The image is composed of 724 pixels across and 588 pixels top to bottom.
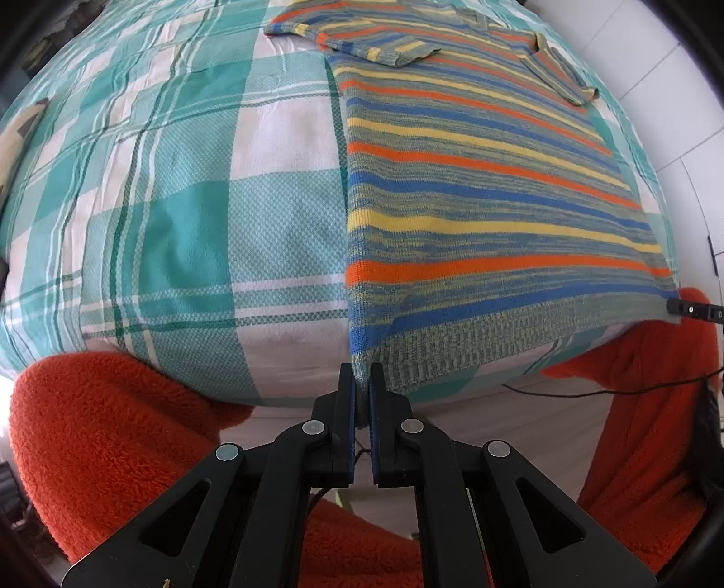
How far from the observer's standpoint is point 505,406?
0.680 meters

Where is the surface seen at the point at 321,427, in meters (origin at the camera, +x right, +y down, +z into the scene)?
(-0.011, 0.036, 0.074)

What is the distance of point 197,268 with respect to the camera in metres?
0.155

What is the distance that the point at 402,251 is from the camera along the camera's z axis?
14.4 cm

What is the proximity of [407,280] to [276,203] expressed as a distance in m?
0.095

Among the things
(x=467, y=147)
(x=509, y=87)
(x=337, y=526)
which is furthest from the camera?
(x=509, y=87)

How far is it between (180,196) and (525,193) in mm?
255

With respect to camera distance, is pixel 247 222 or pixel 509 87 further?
pixel 509 87

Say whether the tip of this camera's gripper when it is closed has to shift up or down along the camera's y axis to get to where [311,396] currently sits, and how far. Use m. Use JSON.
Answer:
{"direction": "down", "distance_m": 0.041}

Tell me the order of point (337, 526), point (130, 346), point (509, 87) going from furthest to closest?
point (509, 87) → point (130, 346) → point (337, 526)

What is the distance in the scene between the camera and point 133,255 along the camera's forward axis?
0.146m

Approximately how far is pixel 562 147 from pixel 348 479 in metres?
0.335

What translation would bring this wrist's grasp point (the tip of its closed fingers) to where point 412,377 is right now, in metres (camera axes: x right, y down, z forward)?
(0.028, 0.005, 0.008)

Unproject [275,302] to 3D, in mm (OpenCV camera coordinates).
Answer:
(-50, 1, 165)

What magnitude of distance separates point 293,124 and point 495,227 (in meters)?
0.163

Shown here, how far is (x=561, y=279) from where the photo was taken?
0.172m

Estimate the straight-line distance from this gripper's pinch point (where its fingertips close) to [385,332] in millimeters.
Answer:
24

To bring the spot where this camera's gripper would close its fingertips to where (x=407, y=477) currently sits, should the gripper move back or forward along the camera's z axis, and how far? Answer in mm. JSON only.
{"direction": "back", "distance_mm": 68}

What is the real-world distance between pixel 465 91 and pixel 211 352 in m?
0.310

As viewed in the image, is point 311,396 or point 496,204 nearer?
point 496,204

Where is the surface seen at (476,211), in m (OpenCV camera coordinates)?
(0.078, -0.059, 0.167)

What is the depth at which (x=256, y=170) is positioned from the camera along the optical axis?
0.166 meters

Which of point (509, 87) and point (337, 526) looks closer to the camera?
point (337, 526)

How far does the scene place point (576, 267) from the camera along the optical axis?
175mm

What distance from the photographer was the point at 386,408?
8.6 cm

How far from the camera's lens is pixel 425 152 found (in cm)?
16.9

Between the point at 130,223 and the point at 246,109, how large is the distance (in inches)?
4.98
